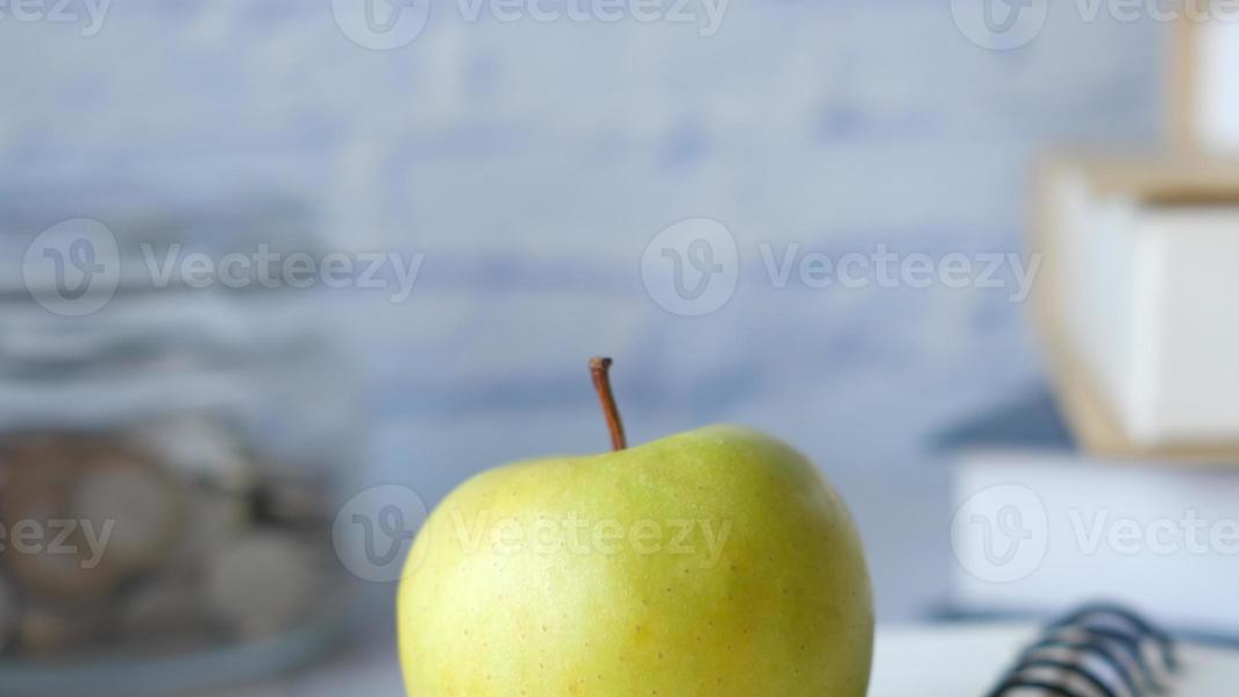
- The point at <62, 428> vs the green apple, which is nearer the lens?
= green apple
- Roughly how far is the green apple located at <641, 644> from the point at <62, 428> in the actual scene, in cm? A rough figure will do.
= 20
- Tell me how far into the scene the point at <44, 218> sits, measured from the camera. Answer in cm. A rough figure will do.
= 55
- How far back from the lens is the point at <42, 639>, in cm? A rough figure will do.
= 52
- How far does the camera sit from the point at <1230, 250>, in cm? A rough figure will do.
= 49
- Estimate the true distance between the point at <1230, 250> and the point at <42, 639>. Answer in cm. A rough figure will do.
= 26
